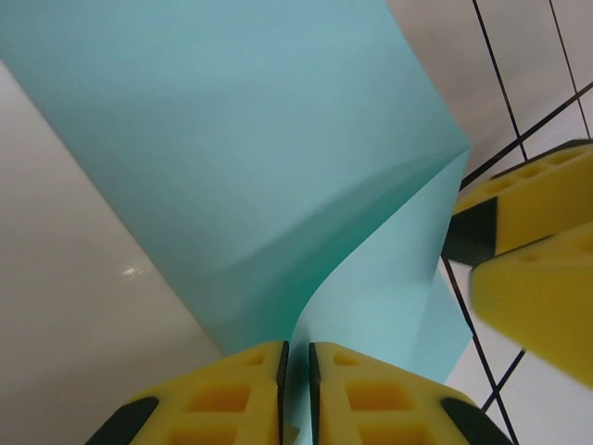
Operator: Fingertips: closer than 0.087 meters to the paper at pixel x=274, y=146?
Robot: yes
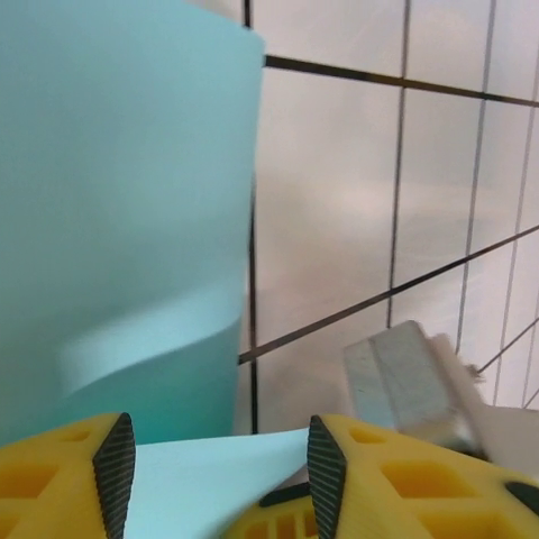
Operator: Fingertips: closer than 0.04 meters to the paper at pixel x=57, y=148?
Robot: no
